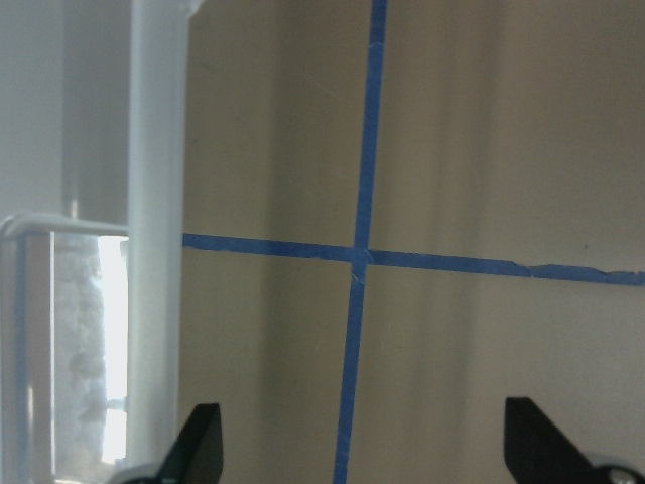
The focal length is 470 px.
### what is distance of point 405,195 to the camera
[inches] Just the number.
12.3

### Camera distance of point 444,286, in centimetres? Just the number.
31.8

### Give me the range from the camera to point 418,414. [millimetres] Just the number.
328

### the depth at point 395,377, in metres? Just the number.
0.325

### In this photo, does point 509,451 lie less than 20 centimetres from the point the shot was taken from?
Yes.

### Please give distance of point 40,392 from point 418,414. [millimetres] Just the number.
266

